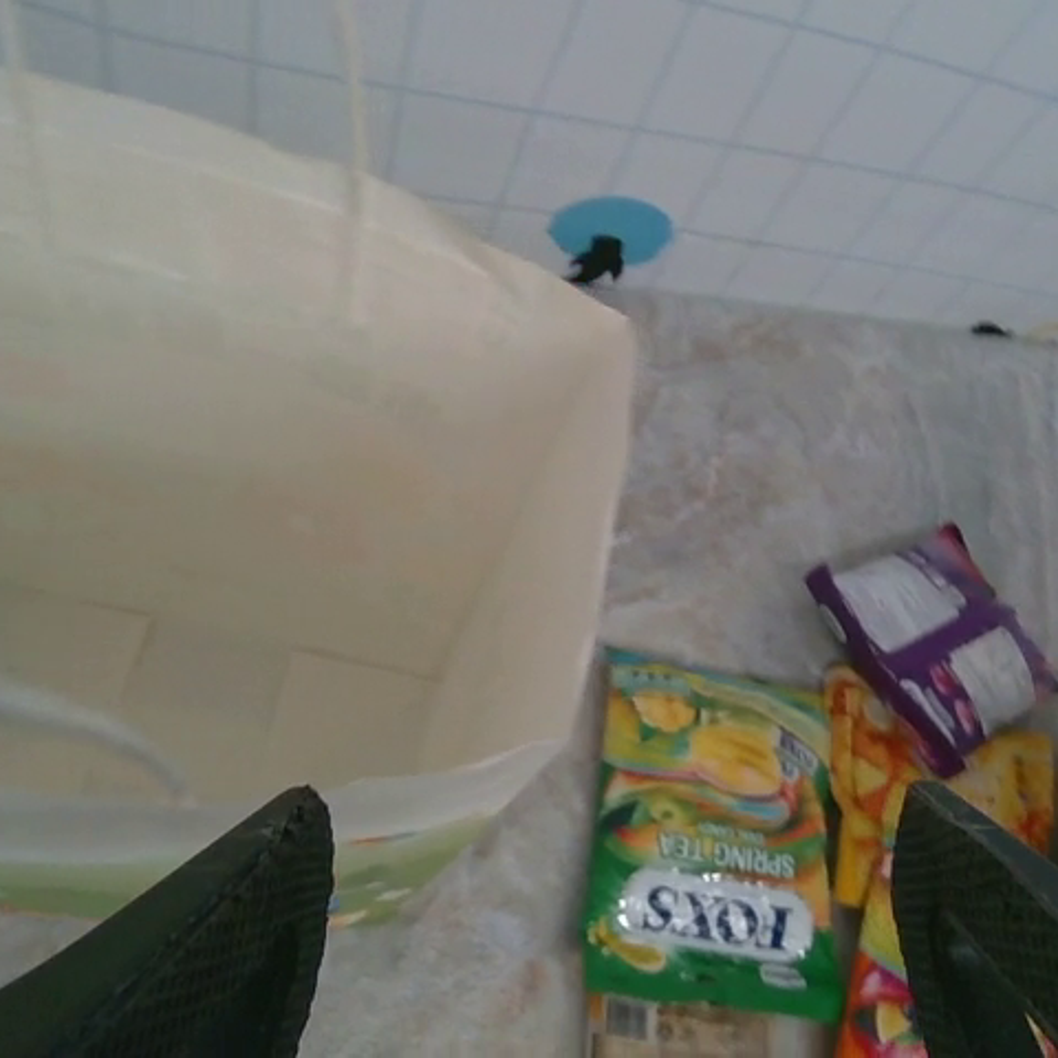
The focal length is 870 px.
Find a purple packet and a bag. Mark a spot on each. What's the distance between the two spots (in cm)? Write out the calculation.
Purple packet: at (929, 633), depth: about 50.7 cm
Bag: at (263, 450), depth: about 29.8 cm
Offset across the image: about 32.2 cm
Depth offset = 50.7 - 29.8 = 20.9 cm
Distance = sqrt(offset across the image^2 + depth offset^2) = sqrt(32.2^2 + 20.9^2) = 38.4 cm
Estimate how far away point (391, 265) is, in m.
0.227
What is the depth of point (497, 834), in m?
0.404
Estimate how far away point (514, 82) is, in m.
0.486
